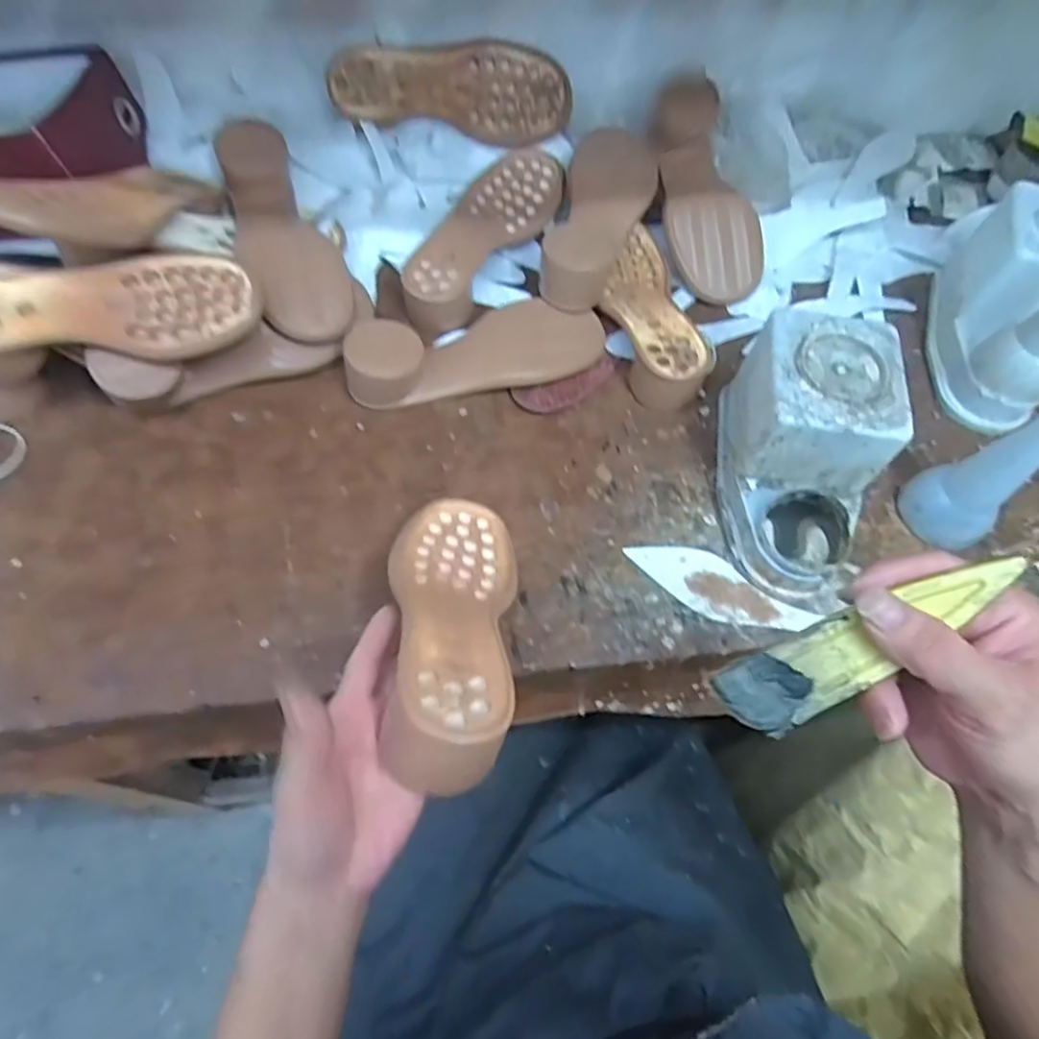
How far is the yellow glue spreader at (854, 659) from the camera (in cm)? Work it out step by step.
Endpoints: (729, 714), (1021, 556)
True span: about 13.9 cm
Span in the image = sqrt((1021 - 729)^2 + (714 - 556)^2) = 332 px
Focal length: about 620 px
Distance from the camera = focal length * true span / span in the image = 620 * 13.9 / 332 = 26.0 cm
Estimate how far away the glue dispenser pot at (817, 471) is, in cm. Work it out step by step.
Endpoints: (880, 321), (763, 591)
True span: about 23.3 cm
Span in the image = sqrt((880 - 763)^2 + (591 - 321)^2) = 294 px
Distance from the camera = focal length * true span / span in the image = 620 * 23.3 / 294 = 49.1 cm
